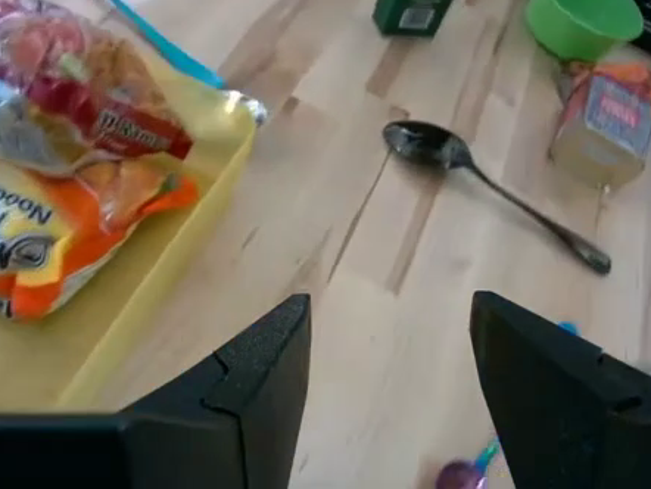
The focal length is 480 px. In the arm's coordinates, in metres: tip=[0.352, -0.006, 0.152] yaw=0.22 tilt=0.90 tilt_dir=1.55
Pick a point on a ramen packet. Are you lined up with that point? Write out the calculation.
Ramen packet: pixel (8, 231)
Spot straight below the gripper: (279, 417)
Error right in the image ≈ -0.133 m
Error up in the image ≈ 0.064 m
Image right, in the arm's axes = (cos(yaw), sin(yaw)) = (cos(0.22), sin(0.22)) = (0.976, 0.218)
Image up, in the arm's axes = (-sin(yaw), cos(yaw)) = (-0.218, 0.976)
Move = error right × image right + error up × image up = -0.133 × (0.976, 0.218) + 0.064 × (-0.218, 0.976) = (-0.144, 0.033) m
Goal = tip + move = (0.352, -0.006) + (-0.144, 0.033) = (0.208, 0.027) m
Distance to move = √((-0.144)² + 0.033²) = 0.148 m
Lined up (within 0.02 m)? 0.148 ≥ 0.02, so no
